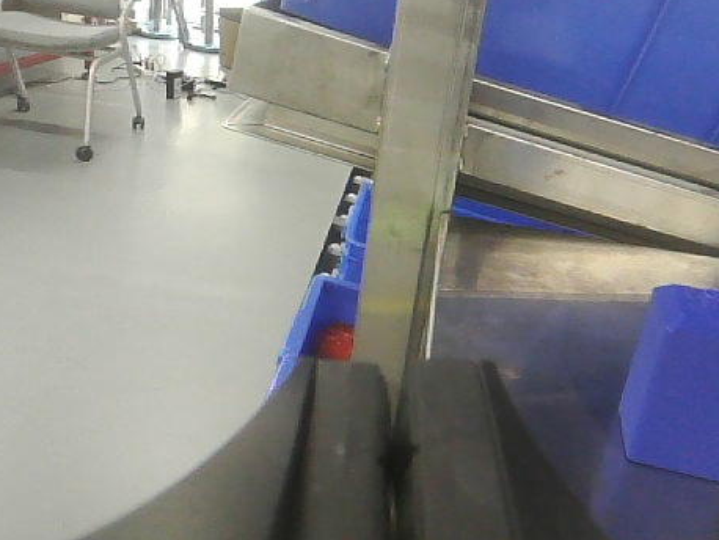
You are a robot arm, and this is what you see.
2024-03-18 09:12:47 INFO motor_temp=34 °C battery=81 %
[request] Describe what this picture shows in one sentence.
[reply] A dark gripper points toward a metal rack holding blue bins, with a grey floor and a wheeled chair in the background.
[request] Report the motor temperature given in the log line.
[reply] The motor temperature is 34 °C.
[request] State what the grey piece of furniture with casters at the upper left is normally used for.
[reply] Sitting on
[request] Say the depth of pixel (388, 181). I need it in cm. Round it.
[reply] Roughly 59 cm
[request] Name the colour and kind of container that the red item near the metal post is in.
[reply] A blue bin
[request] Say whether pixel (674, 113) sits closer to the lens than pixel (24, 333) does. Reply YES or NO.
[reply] YES
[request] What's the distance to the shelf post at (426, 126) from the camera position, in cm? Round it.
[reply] Roughly 57 cm
